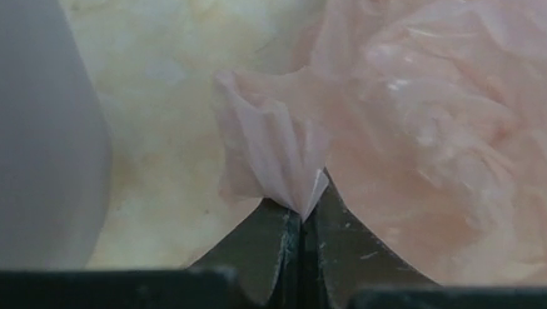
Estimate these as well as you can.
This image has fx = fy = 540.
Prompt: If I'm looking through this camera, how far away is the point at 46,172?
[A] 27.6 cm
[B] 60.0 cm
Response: A

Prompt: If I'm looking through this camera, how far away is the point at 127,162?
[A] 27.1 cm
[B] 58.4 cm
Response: A

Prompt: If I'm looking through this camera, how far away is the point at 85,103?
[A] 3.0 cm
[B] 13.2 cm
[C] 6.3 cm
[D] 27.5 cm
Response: D

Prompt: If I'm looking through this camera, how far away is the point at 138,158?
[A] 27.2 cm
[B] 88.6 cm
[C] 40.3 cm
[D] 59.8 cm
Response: A

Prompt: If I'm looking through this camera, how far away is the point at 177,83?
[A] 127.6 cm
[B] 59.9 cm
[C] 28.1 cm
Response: C

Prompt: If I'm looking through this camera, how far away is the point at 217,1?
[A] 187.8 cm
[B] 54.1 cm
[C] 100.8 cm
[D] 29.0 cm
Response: D

